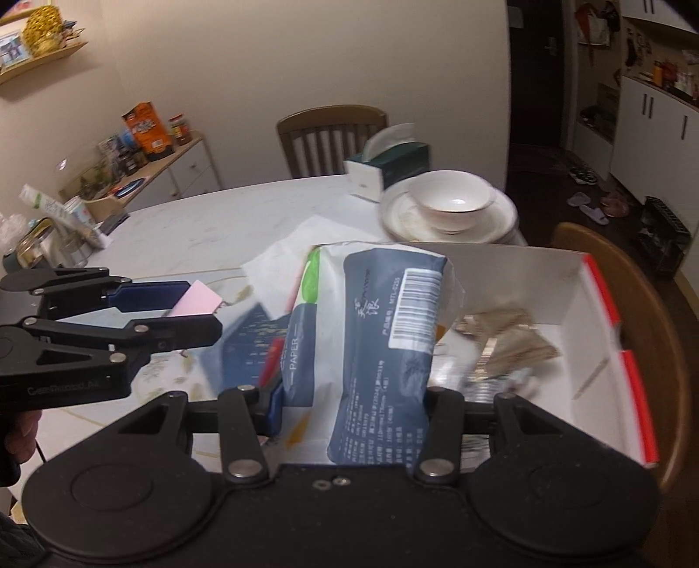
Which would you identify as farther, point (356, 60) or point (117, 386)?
point (356, 60)

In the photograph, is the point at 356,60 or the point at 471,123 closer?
the point at 356,60

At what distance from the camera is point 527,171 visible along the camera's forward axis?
6.794ft

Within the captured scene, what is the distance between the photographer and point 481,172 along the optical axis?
48.38 inches

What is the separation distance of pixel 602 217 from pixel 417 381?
228.0cm

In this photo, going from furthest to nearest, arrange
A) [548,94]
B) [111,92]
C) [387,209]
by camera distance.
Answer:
1. [548,94]
2. [111,92]
3. [387,209]

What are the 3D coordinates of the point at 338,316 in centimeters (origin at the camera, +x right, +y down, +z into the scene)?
(-0.1, 0.6, 11.6)

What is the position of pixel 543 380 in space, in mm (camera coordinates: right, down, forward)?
(206, 84, 281)

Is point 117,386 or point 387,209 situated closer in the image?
point 117,386

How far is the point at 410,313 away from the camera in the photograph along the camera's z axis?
3.99 inches

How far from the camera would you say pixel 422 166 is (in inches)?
22.38

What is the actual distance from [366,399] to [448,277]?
0.054 m

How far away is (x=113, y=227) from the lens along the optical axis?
74.5 centimetres

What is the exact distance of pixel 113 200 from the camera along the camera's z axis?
0.780 metres

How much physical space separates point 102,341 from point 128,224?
83.0cm

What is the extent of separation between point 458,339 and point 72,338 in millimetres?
337

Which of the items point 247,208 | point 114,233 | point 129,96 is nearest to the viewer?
point 247,208

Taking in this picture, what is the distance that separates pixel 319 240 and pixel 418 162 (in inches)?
9.65

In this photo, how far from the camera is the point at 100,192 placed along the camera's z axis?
915mm

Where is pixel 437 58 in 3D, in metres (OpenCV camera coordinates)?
(0.348, -0.877, 0.916)

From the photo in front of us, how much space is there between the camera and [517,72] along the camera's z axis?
1.923 meters

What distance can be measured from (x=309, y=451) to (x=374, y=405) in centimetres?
3.2

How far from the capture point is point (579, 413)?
23.7 centimetres
